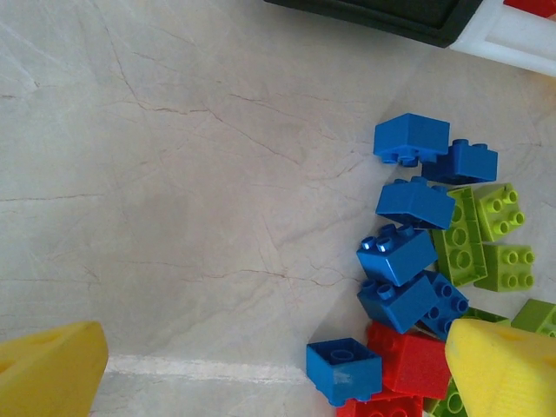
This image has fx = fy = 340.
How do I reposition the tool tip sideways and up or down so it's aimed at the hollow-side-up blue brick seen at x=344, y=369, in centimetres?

3.6 centimetres to the right, 7.9 centimetres down

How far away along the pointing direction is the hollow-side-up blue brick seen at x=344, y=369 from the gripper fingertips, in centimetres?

5.3 centimetres

